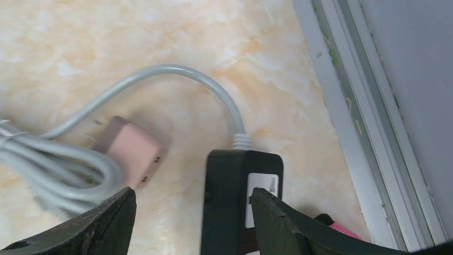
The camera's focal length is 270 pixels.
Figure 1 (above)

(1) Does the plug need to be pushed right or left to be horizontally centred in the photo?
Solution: Right.
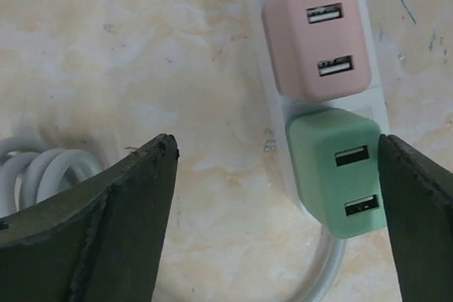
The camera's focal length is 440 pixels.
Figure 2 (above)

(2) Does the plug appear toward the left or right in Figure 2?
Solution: Right.
